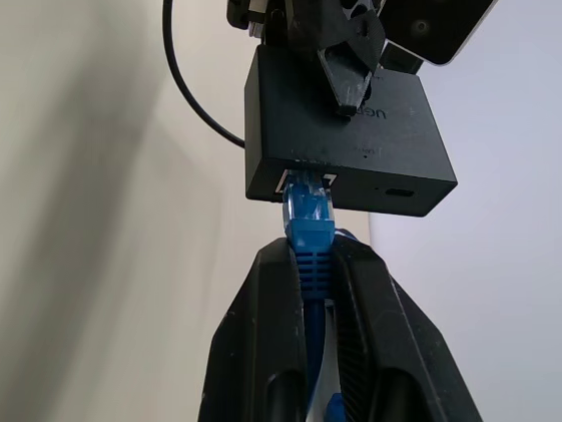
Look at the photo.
pixel (131, 216)–the box at pixel (346, 139) distance (millimeters): 180
depth at pixel (110, 205) (millimeters): 231
far object the box at pixel (346, 139) vs pixel (77, 215): pixel (77, 215)
pixel (86, 378) camera range (millimeters): 189
pixel (122, 130) depth estimate (millimeters): 256
measured distance pixel (77, 215) to pixel (86, 378) (millimeters): 84
pixel (131, 216) or pixel (66, 149) farther away: pixel (131, 216)
distance between pixel (122, 130) and pixel (110, 205) (millimeters): 56
